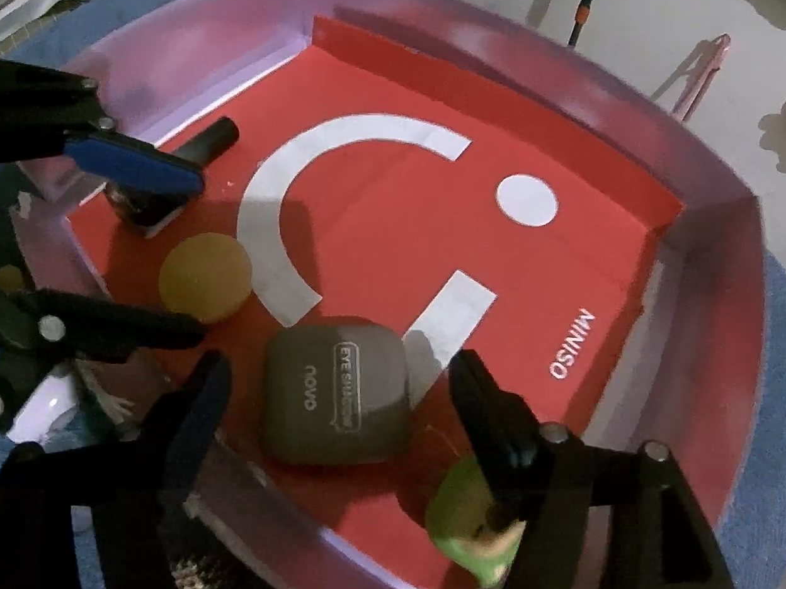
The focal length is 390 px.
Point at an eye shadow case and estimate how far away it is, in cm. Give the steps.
Position in the image: (336, 397)
Endpoints: (263, 395), (409, 393)
Span in the image = √((409 − 263)² + (395 − 393)²) = 146 px
Actual span ≈ 4.8 cm
Distance = focal length × actual span ÷ span in the image = 390 × 4.8 ÷ 146 = 12.8 cm
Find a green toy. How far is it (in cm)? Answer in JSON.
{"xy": [470, 518], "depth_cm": 8.5}
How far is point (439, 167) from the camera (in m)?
0.189
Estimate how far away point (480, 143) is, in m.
0.195
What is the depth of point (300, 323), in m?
0.150
